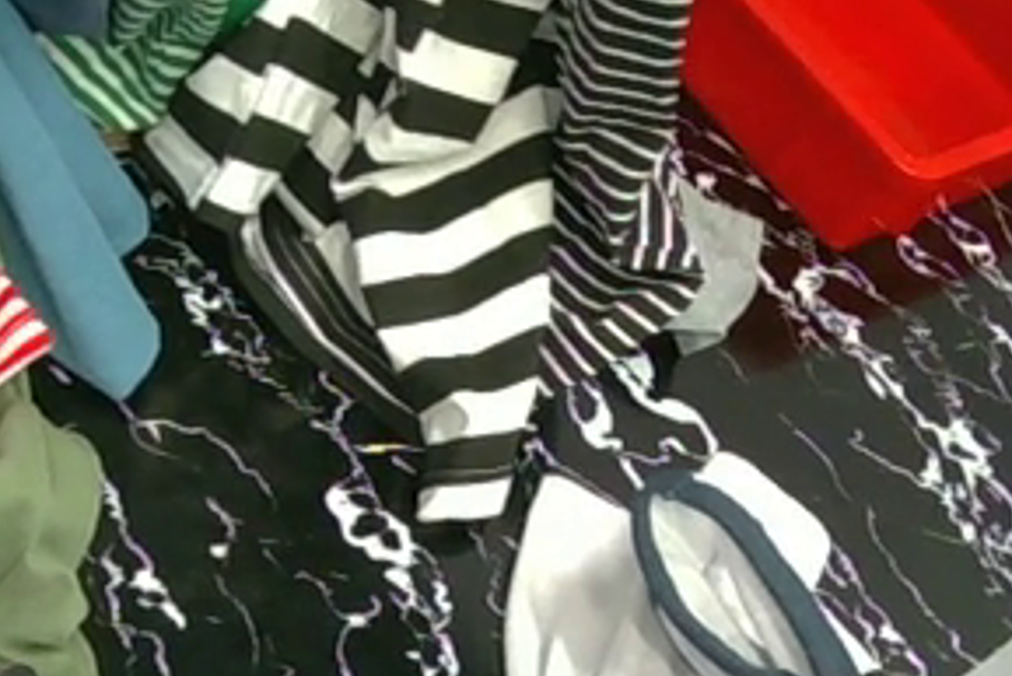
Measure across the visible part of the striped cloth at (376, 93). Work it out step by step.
Real span ~ 18.9 cm
Endpoints: (184, 92), (674, 97)
Span in the image = sqrt((674 - 184)**2 + (97 - 92)**2) = 490 px
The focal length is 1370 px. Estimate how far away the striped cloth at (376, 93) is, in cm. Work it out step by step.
Distance from the camera = focal length * real span / span in the image = 1370 * 18.9 / 490 = 52.8 cm
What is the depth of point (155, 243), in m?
0.58
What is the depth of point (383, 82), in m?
0.53
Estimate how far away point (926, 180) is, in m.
0.68
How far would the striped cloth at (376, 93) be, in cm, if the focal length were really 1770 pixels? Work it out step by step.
Distance from the camera = focal length * real span / span in the image = 1770 * 18.9 / 490 = 68.3 cm
